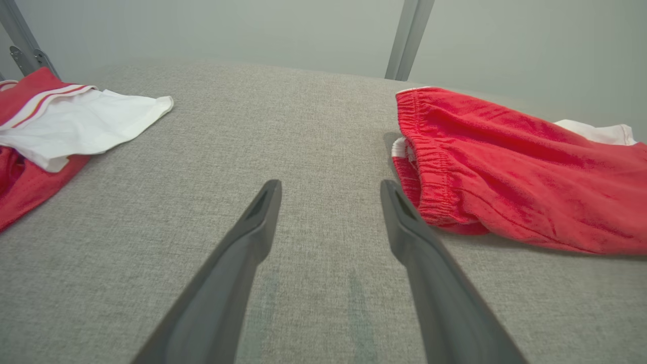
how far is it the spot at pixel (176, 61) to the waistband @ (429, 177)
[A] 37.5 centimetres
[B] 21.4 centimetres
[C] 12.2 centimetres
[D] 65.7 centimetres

[A] 37.5 centimetres

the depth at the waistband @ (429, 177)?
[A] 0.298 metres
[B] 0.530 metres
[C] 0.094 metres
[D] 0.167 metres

[D] 0.167 metres

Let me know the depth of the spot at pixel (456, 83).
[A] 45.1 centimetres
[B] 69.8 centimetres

[B] 69.8 centimetres

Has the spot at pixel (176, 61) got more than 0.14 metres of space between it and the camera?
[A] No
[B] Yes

[B] Yes

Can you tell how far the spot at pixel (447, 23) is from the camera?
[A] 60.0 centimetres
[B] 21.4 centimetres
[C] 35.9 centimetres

[A] 60.0 centimetres

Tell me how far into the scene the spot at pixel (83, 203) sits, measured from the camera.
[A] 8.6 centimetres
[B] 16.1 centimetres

[B] 16.1 centimetres

